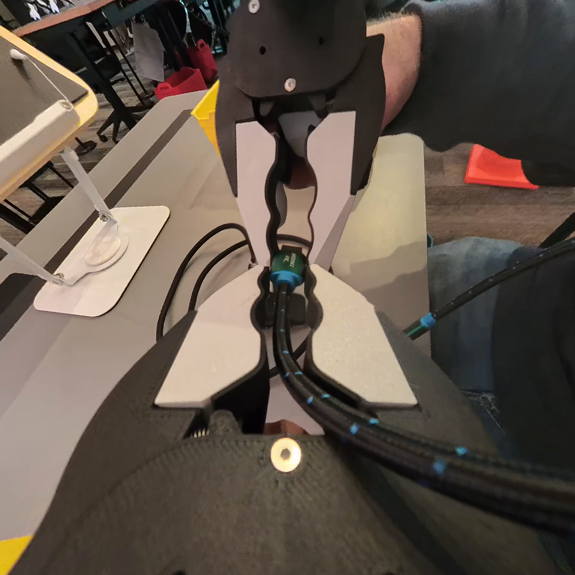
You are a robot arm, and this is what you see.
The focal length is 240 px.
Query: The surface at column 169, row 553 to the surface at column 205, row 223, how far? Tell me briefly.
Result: Around 414 mm, point to point.
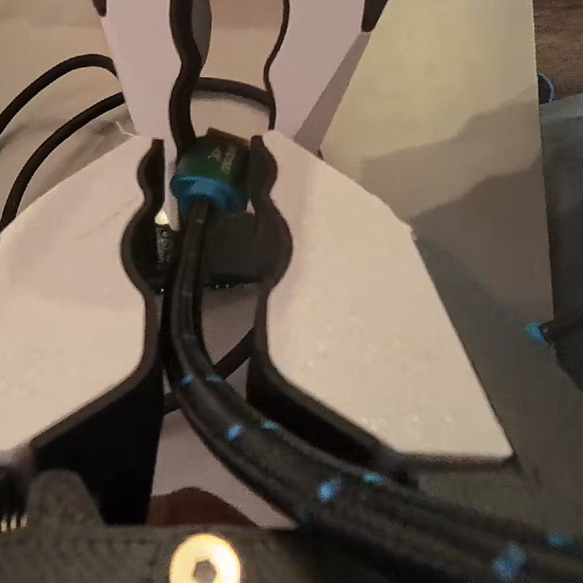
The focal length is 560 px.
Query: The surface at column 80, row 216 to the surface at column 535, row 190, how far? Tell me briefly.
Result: Around 247 mm, point to point.
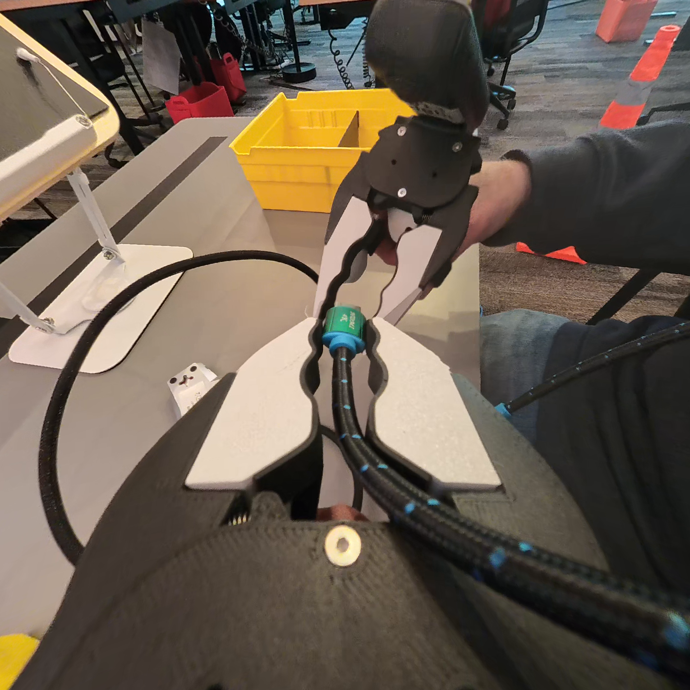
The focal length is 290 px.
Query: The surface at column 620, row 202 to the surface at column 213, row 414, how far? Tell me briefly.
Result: Around 327 mm, point to point.
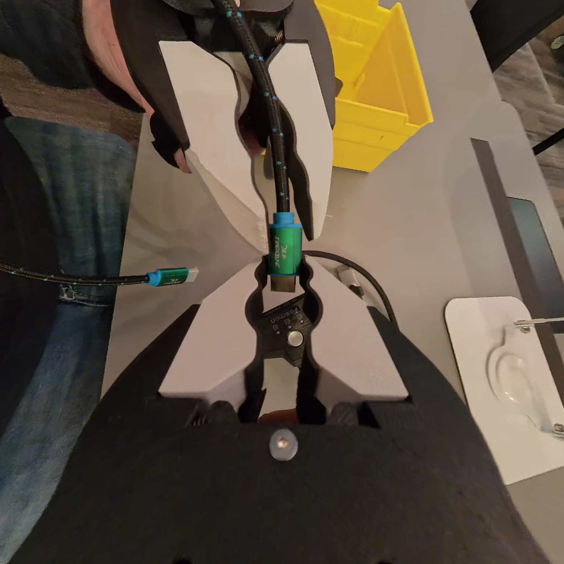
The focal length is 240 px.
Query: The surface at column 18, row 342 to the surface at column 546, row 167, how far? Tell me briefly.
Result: Around 2961 mm, point to point.
